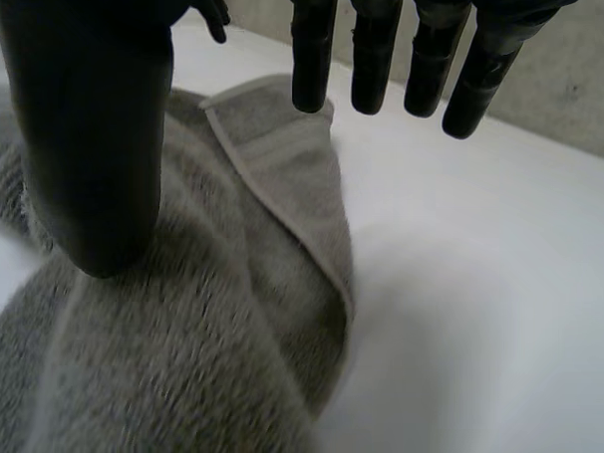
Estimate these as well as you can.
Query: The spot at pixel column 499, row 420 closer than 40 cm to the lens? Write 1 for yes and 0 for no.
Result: 1
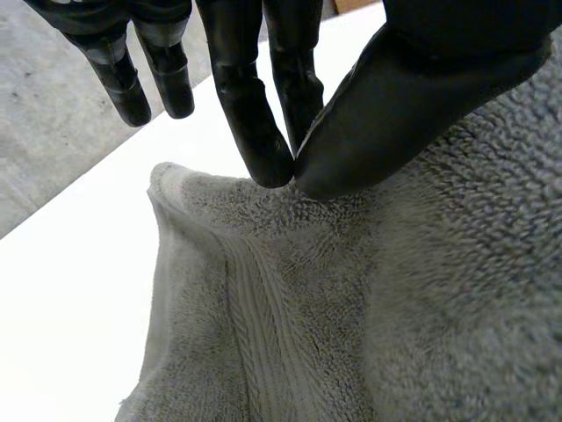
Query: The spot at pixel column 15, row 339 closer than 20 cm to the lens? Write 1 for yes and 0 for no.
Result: 0
